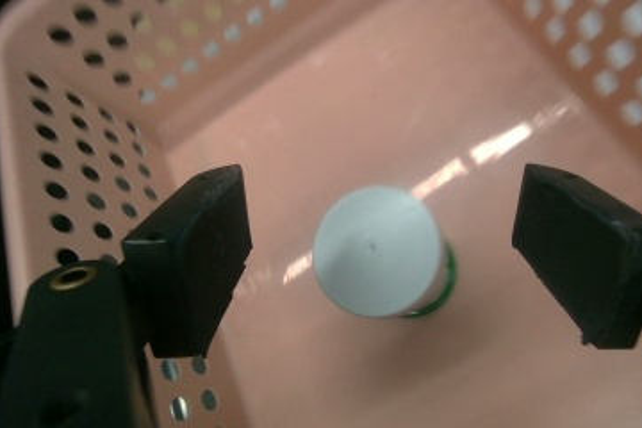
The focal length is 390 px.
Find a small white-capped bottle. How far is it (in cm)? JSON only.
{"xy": [382, 255], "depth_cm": 11.4}
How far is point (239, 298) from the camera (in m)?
0.189
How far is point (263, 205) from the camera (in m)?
0.198
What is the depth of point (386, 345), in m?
0.163
